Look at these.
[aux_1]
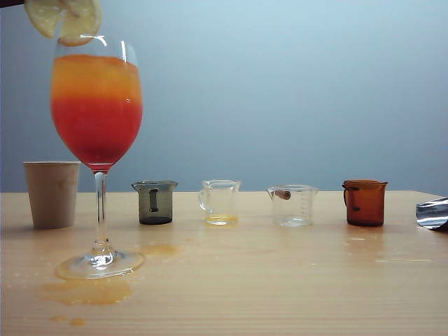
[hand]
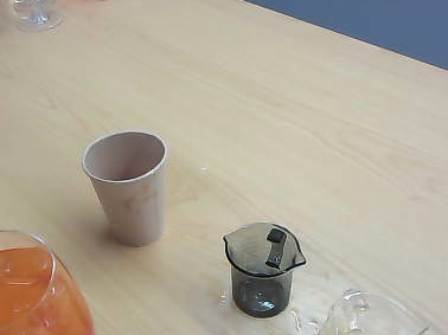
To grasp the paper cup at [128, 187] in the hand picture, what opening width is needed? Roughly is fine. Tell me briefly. Something like 0.06 m.
